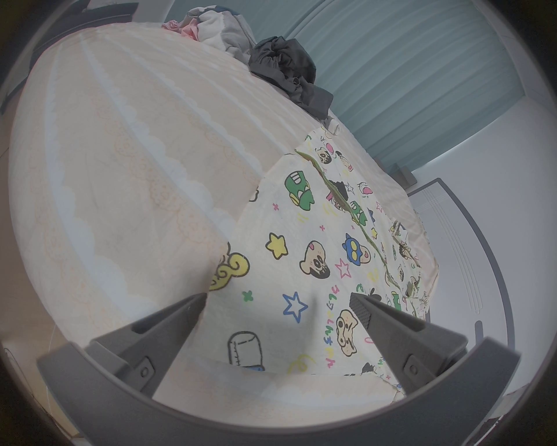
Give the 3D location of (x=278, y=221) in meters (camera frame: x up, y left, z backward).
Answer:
(0.002, 0.000, -0.138)

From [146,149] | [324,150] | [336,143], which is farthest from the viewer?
[336,143]

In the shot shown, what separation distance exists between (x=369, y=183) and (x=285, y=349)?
1.904ft

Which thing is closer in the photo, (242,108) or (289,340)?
(289,340)

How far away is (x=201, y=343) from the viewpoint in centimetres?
6.6

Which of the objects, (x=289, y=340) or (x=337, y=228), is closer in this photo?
(x=289, y=340)

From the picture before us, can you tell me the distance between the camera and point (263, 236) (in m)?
0.121

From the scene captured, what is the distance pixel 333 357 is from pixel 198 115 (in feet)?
0.949

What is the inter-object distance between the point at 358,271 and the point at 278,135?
23.4 centimetres

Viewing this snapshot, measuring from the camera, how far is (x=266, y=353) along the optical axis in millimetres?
83

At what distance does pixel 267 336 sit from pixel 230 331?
0.027m

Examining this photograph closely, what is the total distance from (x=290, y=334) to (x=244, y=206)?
0.355 ft

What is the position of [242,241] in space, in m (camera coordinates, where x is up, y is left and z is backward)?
(-0.013, 0.026, -0.109)

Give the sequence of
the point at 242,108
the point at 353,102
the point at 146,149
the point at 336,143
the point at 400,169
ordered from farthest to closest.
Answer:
the point at 400,169
the point at 353,102
the point at 336,143
the point at 242,108
the point at 146,149

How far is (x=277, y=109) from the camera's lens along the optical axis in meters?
0.268

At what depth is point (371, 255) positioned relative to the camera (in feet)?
0.704

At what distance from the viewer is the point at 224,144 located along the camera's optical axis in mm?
140

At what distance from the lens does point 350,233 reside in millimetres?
209

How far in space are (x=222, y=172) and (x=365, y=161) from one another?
0.809 metres

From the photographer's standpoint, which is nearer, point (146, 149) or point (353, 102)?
point (146, 149)

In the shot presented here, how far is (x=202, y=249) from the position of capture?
0.090 metres

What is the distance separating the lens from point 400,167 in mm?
1271

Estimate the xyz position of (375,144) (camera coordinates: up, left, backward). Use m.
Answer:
(0.802, -0.991, -1.251)
